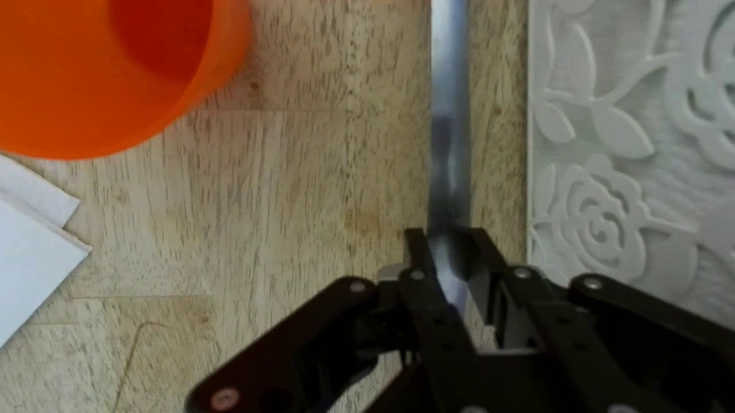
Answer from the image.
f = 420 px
Of point (644, 81) and point (194, 61), the shallower in depth is point (644, 81).
The estimated depth of the spatula located at (449, 127) from the camera is 164 mm.
The photo places point (312, 177) at a depth of 187 mm.
The camera sees point (182, 285) at a depth of 198 mm.
